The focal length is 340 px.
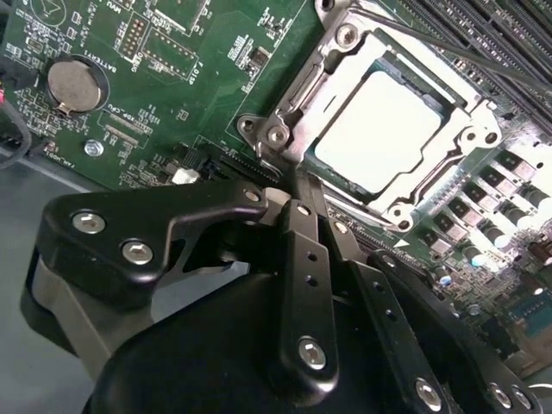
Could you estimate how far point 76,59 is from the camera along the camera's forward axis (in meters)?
0.131

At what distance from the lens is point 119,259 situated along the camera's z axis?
0.067 metres

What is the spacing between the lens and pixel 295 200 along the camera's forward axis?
12.2 centimetres

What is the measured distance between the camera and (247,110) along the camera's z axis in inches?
5.81

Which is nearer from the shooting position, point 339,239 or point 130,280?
point 130,280

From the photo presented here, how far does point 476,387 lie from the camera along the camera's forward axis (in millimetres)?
78

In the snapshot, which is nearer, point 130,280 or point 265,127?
point 130,280

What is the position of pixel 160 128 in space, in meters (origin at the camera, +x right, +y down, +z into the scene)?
(-0.050, -0.034, 0.150)

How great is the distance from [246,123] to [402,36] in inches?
2.83

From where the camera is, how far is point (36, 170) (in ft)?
0.493

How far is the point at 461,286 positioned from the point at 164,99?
0.193 metres

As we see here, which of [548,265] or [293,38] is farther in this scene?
[548,265]

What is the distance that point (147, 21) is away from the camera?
12.9 cm

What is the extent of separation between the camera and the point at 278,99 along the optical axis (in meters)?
0.145

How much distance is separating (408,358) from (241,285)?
1.56 inches

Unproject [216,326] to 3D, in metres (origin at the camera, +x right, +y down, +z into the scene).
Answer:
(-0.012, 0.024, 0.068)

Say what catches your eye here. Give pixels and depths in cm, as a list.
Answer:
- green motherboard (155,103): 14.5 cm
- cpu (379,129): 14.4 cm

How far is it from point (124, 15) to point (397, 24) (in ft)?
0.340
